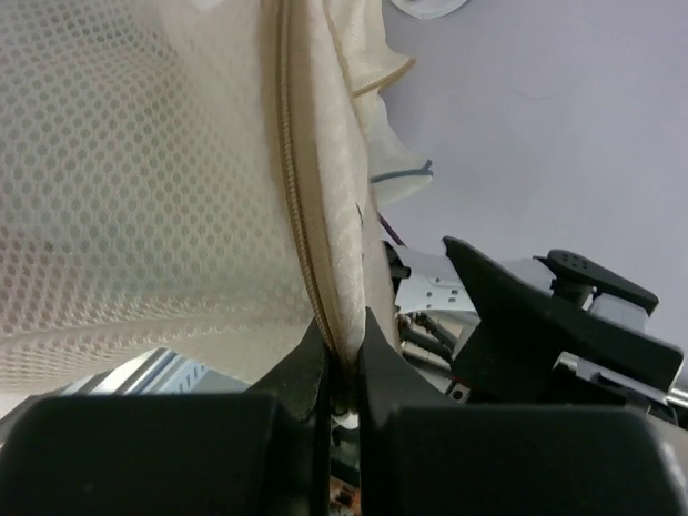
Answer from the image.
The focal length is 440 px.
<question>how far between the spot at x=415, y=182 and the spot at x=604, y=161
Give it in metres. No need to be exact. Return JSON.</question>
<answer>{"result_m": 0.29}</answer>
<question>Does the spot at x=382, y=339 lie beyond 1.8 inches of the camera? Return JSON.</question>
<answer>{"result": true}</answer>
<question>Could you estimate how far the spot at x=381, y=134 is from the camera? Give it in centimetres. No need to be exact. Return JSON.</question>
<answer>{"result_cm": 56}</answer>
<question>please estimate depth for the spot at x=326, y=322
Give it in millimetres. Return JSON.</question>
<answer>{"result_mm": 107}</answer>
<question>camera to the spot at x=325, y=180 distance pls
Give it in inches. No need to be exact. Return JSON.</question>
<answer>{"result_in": 4}</answer>
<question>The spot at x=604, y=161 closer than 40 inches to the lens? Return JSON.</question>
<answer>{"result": true}</answer>
